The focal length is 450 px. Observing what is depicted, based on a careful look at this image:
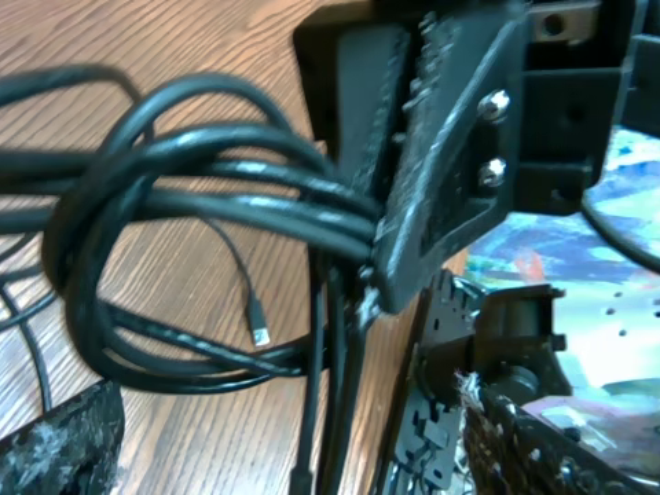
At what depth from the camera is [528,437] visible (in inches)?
2.90

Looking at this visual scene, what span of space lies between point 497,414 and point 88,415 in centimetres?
7.4

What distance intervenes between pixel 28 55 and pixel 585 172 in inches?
17.92

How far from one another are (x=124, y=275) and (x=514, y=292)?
325mm

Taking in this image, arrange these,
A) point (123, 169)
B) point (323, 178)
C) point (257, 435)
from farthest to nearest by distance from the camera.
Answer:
point (257, 435), point (323, 178), point (123, 169)

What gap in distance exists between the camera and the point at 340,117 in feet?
0.395

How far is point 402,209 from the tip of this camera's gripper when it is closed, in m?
0.049

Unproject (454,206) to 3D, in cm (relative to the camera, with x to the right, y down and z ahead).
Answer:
(3.5, -1.1, 12.8)

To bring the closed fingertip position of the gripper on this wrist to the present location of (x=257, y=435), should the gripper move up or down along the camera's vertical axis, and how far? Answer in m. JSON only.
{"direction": "down", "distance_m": 0.120}

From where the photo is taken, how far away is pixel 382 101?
11.7cm

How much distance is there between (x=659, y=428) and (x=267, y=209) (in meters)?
1.592

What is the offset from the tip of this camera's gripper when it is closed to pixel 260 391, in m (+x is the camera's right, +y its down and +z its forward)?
(-0.053, 0.089, 0.285)

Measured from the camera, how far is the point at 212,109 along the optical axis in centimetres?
48.4

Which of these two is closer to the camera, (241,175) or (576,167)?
(241,175)

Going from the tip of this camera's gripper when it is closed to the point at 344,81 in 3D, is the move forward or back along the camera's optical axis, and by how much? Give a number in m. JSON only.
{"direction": "forward", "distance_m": 0.030}

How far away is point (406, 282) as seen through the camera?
0.104m

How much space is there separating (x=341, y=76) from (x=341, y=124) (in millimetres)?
18

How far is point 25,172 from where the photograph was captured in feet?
0.253

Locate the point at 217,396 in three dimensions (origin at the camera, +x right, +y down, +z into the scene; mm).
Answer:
(-91, 121, 357)

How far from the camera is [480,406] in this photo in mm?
92

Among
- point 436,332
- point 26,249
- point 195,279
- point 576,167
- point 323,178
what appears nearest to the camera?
point 323,178

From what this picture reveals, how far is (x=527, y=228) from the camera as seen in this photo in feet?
3.260

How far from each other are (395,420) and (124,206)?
15.90 inches

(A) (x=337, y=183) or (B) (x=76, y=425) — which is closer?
(B) (x=76, y=425)

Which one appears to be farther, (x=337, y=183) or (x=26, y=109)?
(x=26, y=109)

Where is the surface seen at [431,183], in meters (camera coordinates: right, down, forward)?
(0.024, -0.015, 0.108)

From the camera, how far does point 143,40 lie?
469 millimetres
